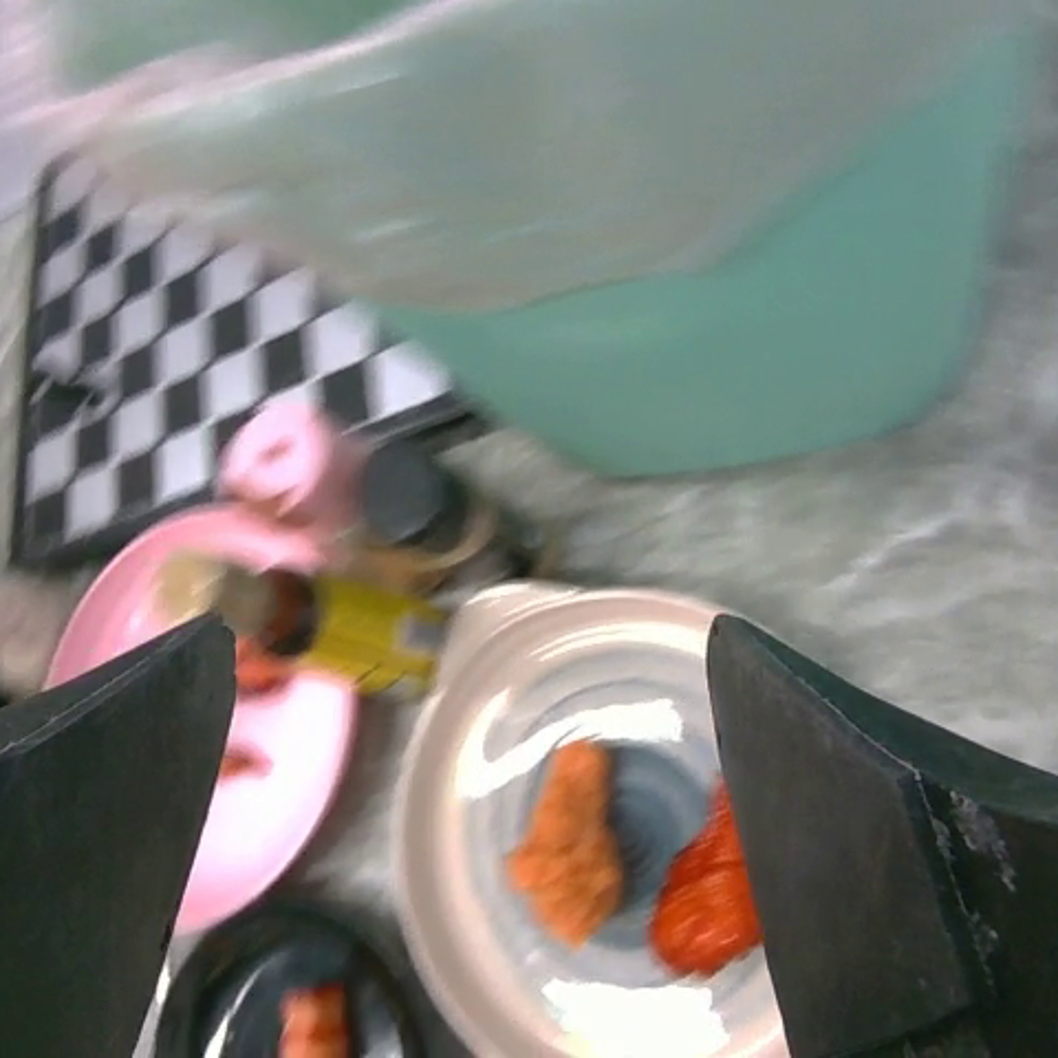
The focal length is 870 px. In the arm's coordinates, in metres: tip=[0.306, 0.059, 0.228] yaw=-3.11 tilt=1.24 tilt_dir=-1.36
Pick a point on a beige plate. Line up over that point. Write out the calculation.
Beige plate: pixel (549, 666)
Going straight down, the gripper lands at: (739, 730)
Error right in the picture ≈ -0.074 m
Error up in the picture ≈ 0.027 m
Picture right, in the arm's axes = (cos(yaw), sin(yaw)) = (cos(-3.11), sin(-3.11)) = (-1.000, -0.032)
Picture up, in the arm's axes = (-sin(yaw), cos(yaw)) = (0.032, -1.000)
Move = error right × picture right + error up × picture up = -0.074 × (-1.000, -0.032) + 0.027 × (0.032, -1.000) = (0.075, -0.025) m
Target = tip + move = (0.306, 0.059) + (0.075, -0.025) = (0.381, 0.034) m
Length of the move = √(0.075² + (-0.025)²) = 0.079 m
Lined up before moving (within 0.02 m)? 0.079 ≥ 0.02, so no
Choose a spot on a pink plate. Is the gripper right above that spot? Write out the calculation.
Pink plate: pixel (298, 728)
Going straight down, the gripper lands at: (739, 730)
Error right in the picture ≈ -0.207 m
Error up in the picture ≈ 0.008 m
Picture right, in the arm's axes = (cos(yaw), sin(yaw)) = (cos(-3.11), sin(-3.11)) = (-1.000, -0.032)
Picture up, in the arm's axes = (-sin(yaw), cos(yaw)) = (0.032, -1.000)
Move = error right × picture right + error up × picture up = -0.207 × (-1.000, -0.032) + 0.008 × (0.032, -1.000) = (0.207, -0.001) m
Target = tip + move = (0.306, 0.059) + (0.207, -0.001) = (0.513, 0.058) m
Length of the move = √(0.207² + (-0.001)²) = 0.207 m
Lined up (within 0.02 m)? 0.207 ≥ 0.02, so no
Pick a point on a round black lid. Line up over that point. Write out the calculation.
Round black lid: pixel (411, 497)
Going straight down, the gripper lands at: (739, 730)
Error right in the picture ≈ -0.084 m
Error up in the picture ≈ 0.073 m
Picture right, in the arm's axes = (cos(yaw), sin(yaw)) = (cos(-3.11), sin(-3.11)) = (-1.000, -0.032)
Picture up, in the arm's axes = (-sin(yaw), cos(yaw)) = (0.032, -1.000)
Move = error right × picture right + error up × picture up = -0.084 × (-1.000, -0.032) + 0.073 × (0.032, -1.000) = (0.086, -0.070) m
Target = tip + move = (0.306, 0.059) + (0.086, -0.070) = (0.392, -0.011) m
Length of the move = √(0.086² + (-0.070)²) = 0.111 m
Lined up before moving (within 0.02 m)? 0.111 ≥ 0.02, so no
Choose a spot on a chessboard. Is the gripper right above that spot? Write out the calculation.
Chessboard: pixel (166, 331)
Going straight down, the gripper lands at: (739, 730)
Error right in the picture ≈ -0.310 m
Error up in the picture ≈ 0.238 m
Picture right, in the arm's axes = (cos(yaw), sin(yaw)) = (cos(-3.11), sin(-3.11)) = (-1.000, -0.032)
Picture up, in the arm's axes = (-sin(yaw), cos(yaw)) = (0.032, -1.000)
Move = error right × picture right + error up × picture up = -0.310 × (-1.000, -0.032) + 0.238 × (0.032, -1.000) = (0.318, -0.228) m
Target = tip + move = (0.306, 0.059) + (0.318, -0.228) = (0.624, -0.169) m
Length of the move = √(0.318² + (-0.228)²) = 0.391 m
Lined up (within 0.02 m)? 0.391 ≥ 0.02, so no
